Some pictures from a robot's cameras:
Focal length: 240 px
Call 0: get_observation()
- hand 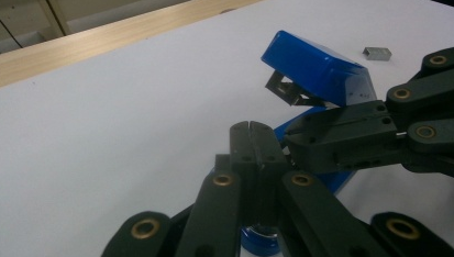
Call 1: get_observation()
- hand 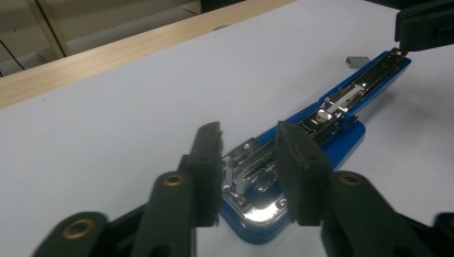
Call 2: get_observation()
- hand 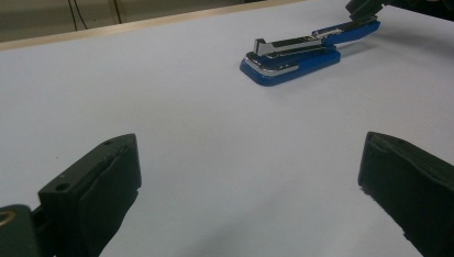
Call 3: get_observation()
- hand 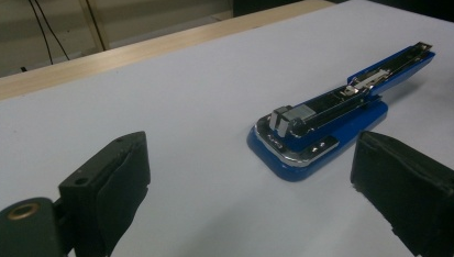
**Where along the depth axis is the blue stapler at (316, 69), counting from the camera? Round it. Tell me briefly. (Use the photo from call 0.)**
Around 3 inches.

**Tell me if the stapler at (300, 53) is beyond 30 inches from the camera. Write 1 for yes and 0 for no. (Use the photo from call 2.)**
0

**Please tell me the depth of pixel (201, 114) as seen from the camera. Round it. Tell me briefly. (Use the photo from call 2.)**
It's 9 inches away.

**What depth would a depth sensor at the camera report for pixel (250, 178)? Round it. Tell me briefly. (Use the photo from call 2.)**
7 inches.

